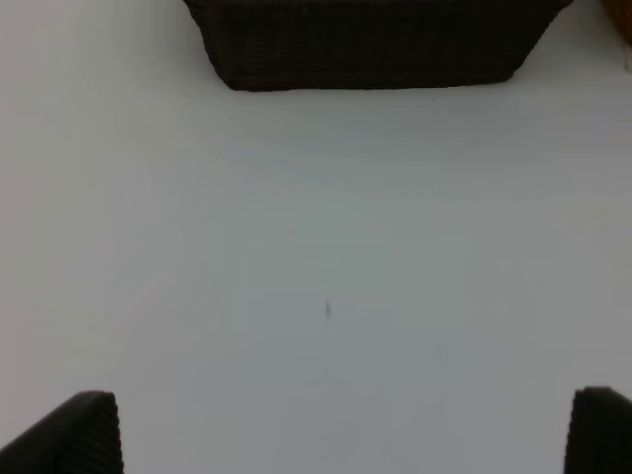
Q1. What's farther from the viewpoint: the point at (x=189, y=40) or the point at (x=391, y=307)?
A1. the point at (x=189, y=40)

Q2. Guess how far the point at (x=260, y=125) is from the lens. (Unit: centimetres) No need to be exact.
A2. roughly 52 centimeters

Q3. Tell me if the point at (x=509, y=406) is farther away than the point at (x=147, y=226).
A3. no

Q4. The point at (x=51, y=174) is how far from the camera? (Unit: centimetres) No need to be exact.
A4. roughly 48 centimeters

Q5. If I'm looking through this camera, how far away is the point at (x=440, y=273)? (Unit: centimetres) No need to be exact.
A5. roughly 45 centimeters

